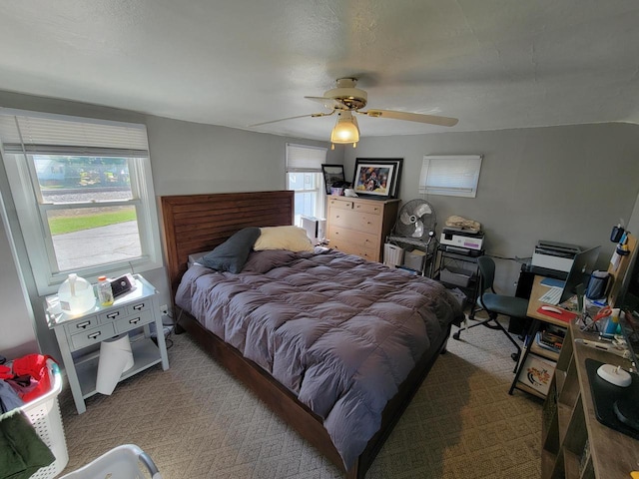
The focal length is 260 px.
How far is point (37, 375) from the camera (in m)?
1.49
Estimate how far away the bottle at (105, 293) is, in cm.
187.7
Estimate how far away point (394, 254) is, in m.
3.71
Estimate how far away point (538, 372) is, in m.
1.91
